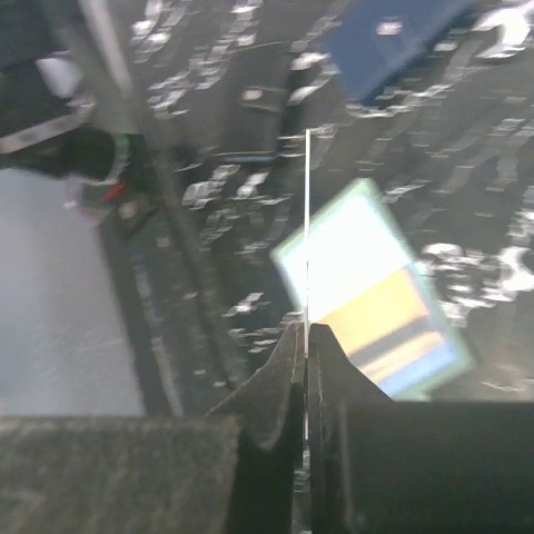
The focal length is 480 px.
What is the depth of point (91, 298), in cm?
59.6
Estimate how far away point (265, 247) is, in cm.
43.0
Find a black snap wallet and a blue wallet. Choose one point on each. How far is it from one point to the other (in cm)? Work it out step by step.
Black snap wallet: pixel (260, 63), depth ~ 42.7 cm
Blue wallet: pixel (388, 32), depth ~ 34.7 cm
Difference across the image ~ 10.2 cm
Depth difference = 42.7 - 34.7 = 8.0 cm
Total distance = sqrt(difference across the image**2 + depth difference**2) = sqrt(10.2**2 + 8.0**2) = 13.0 cm
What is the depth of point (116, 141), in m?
0.553
